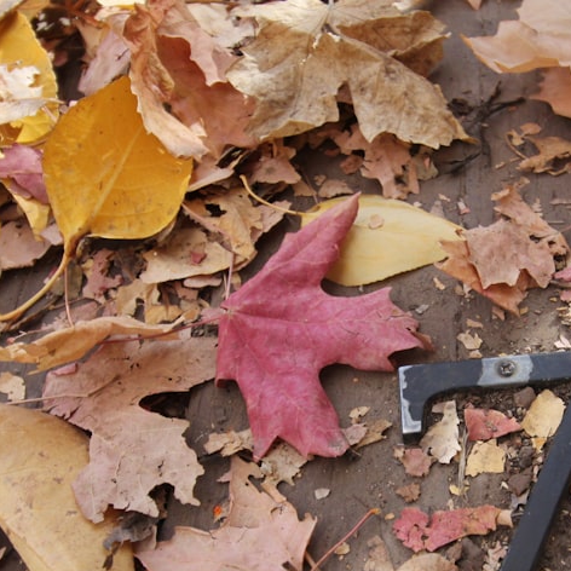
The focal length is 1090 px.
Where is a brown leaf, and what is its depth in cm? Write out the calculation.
Pixel: (127, 424)
Edge pixels: (117, 508), (144, 341)
Size in pixels = sqrt((144 - 117)**2 + (508 - 341)**2) = 169 px
True size ~ 4.9 cm
Depth = focal length * true size / size in pixels = 1090 * 4.9 / 169 = 31.6 cm
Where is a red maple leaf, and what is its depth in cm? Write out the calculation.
Pixel: (304, 339)
Edge pixels: (263, 455), (355, 196)
Size in pixels = sqrt((355 - 263)**2 + (455 - 196)**2) = 275 px
True size ~ 8.0 cm
Depth = focal length * true size / size in pixels = 1090 * 8.0 / 275 = 31.7 cm
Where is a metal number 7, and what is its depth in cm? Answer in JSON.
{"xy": [541, 494], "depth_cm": 29.2}
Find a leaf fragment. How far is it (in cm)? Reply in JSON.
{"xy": [51, 524], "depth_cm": 29.6}
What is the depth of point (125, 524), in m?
0.297
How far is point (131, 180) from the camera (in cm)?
34.4
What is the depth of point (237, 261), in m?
0.345
